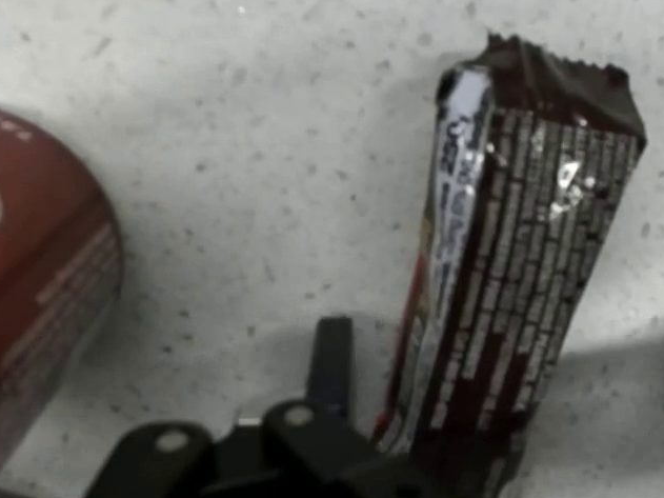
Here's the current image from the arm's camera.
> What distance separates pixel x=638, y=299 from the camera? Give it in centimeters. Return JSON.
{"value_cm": 15.7}
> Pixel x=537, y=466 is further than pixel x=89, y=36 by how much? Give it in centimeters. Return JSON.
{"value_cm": 2.9}
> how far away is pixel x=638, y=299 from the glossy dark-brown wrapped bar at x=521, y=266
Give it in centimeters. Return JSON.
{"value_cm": 4.5}
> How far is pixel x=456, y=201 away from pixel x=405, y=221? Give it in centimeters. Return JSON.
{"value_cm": 2.8}
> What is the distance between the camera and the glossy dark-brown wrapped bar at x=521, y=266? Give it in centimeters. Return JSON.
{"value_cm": 12.7}
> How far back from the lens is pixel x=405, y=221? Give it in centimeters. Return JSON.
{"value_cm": 15.5}
